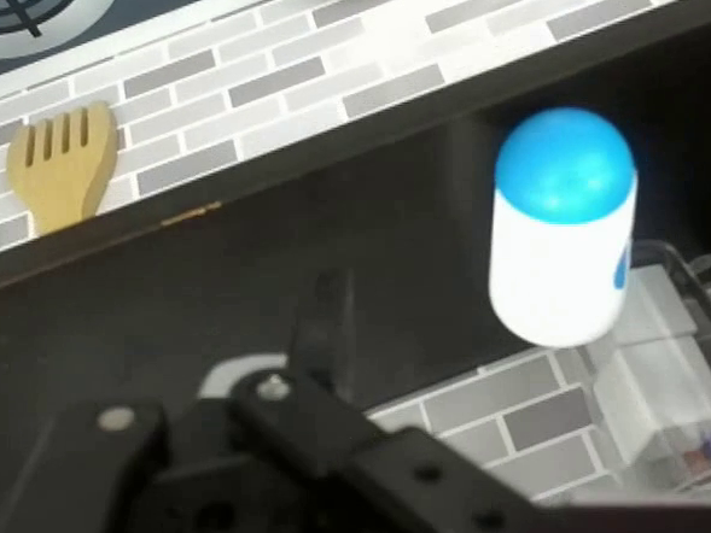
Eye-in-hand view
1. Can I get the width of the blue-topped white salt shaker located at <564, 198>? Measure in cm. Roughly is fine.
3
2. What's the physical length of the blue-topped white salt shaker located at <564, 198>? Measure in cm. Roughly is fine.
5
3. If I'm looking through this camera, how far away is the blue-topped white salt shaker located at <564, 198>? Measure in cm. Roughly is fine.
17
